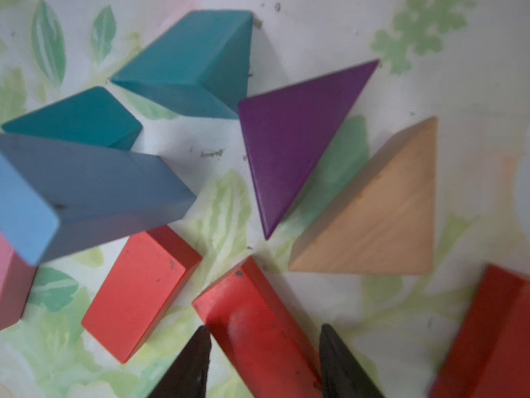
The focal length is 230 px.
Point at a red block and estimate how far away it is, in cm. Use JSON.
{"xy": [271, 352], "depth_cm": 9.2}
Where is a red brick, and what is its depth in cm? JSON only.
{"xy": [157, 262], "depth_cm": 10.0}
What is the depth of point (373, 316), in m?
0.098
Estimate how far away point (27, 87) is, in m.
0.121
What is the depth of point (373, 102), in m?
0.089
